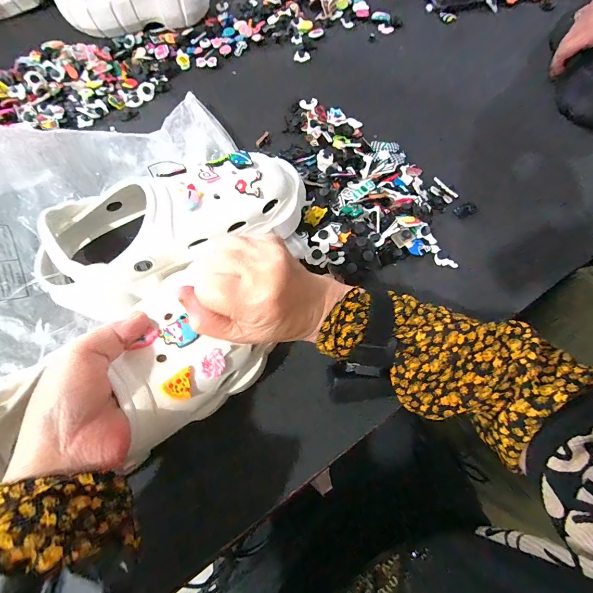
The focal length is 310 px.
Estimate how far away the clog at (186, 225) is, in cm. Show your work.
Endpoints: (37, 282), (297, 173)
True size: about 28.9 cm
Apparent size = sqrt((297 - 37)^2 + (282 - 173)^2) = 282 px
Distance = focal length * true size / apparent size = 310 * 28.9 / 282 = 31.8 cm
